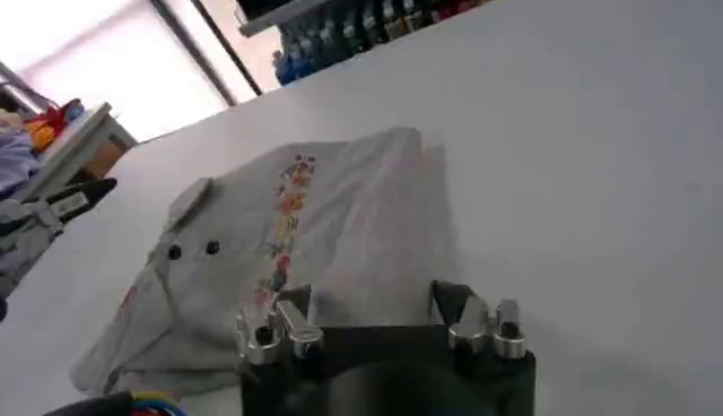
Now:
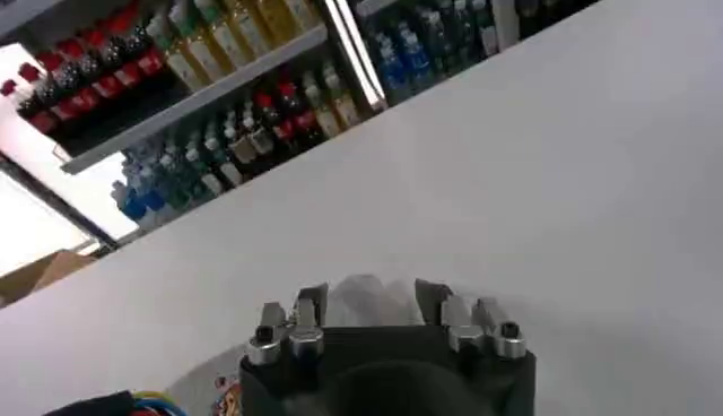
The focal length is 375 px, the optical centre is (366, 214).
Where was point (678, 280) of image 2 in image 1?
out of view
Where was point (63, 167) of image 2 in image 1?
[241, 30]
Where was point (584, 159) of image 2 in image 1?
out of view
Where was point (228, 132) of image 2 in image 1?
[387, 12]
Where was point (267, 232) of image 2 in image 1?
[508, 39]
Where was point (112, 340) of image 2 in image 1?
[363, 111]
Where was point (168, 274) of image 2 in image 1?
[406, 71]
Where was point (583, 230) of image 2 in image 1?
out of view
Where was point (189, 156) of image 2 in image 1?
[346, 32]
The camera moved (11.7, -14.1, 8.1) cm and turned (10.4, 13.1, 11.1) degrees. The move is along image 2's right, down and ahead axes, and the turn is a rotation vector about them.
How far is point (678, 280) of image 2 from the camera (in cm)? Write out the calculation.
In image 1: out of view, so can't triangulate
Estimated depth ≈ 18.8 cm
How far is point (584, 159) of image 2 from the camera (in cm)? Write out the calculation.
In image 1: out of view, so can't triangulate
Estimated depth ≈ 26.4 cm
